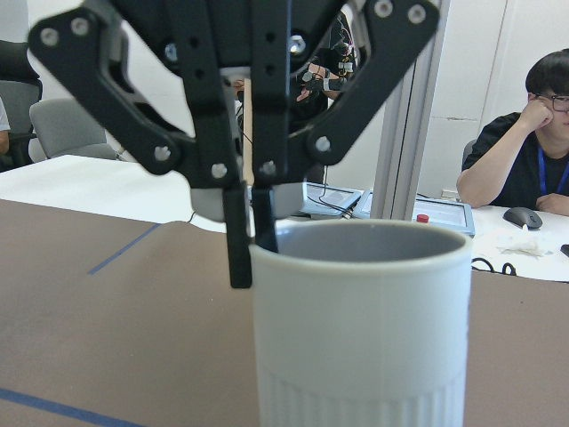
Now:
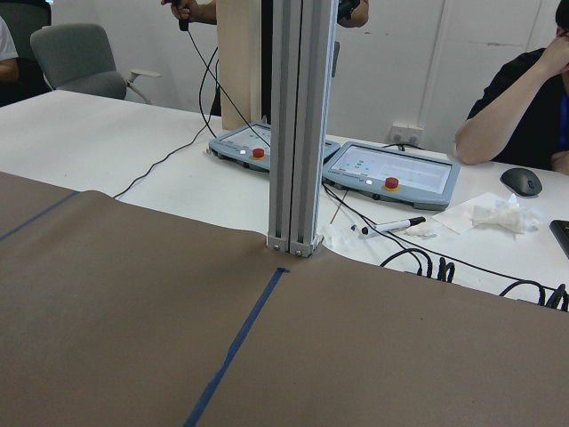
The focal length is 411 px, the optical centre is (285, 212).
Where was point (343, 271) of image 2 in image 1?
hidden
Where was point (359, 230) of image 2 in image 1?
hidden
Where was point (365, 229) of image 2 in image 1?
hidden
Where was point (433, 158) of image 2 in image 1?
[445, 201]
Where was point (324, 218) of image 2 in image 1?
hidden
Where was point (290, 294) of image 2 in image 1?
hidden
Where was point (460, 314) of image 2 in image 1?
[549, 298]
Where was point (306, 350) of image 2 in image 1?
hidden
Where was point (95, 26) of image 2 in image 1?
hidden
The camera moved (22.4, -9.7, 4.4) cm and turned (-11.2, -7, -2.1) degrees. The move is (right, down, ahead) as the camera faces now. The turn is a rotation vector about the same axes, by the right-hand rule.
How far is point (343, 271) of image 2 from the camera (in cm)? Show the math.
In image 1: hidden, so can't triangulate
Estimated depth: about 54.9 cm
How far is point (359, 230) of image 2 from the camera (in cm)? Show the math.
In image 1: hidden, so can't triangulate
Estimated depth: about 80.8 cm
